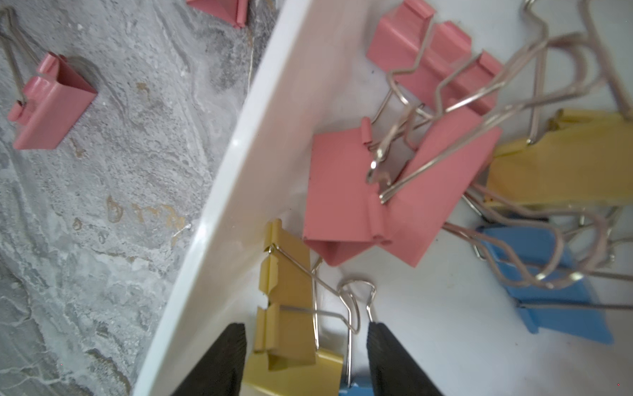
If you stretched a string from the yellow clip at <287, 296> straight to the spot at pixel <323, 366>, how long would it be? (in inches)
Roughly 2 inches.
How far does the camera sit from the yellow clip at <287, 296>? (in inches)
That's 4 inches.
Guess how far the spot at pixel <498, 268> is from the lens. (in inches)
It's 4 inches away.
